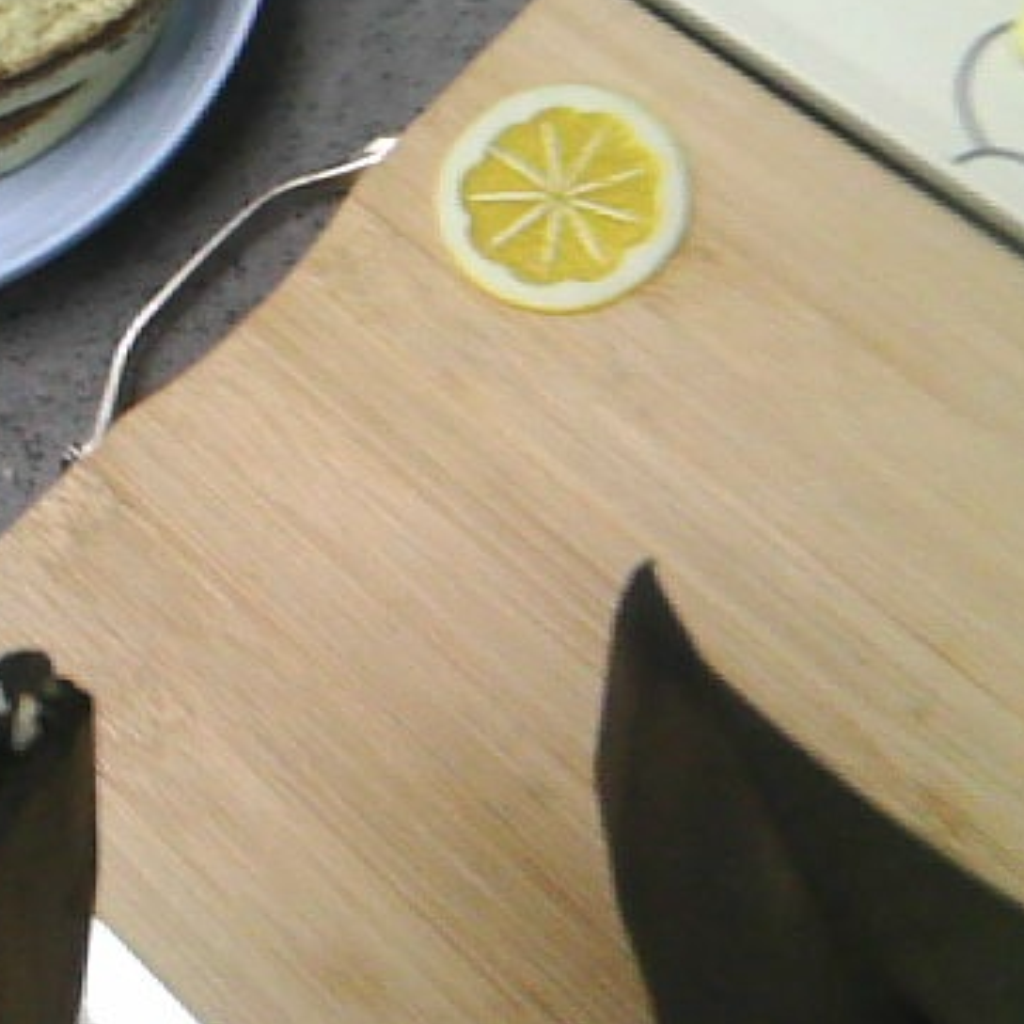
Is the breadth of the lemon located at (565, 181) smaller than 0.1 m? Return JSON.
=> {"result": true}
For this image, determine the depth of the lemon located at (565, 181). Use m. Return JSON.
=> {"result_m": 0.325}
